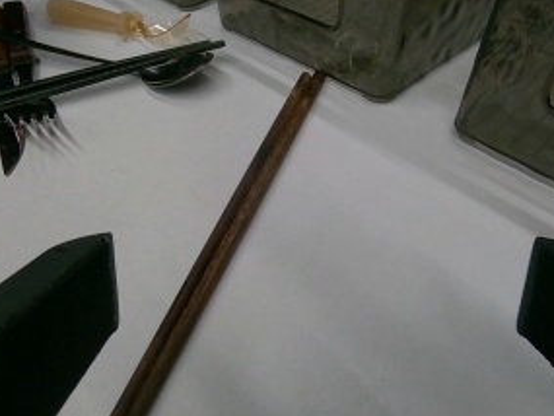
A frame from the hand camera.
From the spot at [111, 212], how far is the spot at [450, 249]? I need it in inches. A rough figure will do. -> Around 6 in.
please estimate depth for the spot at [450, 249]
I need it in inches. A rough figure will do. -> Around 7 in.
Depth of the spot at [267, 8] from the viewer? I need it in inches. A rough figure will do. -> Around 10 in.
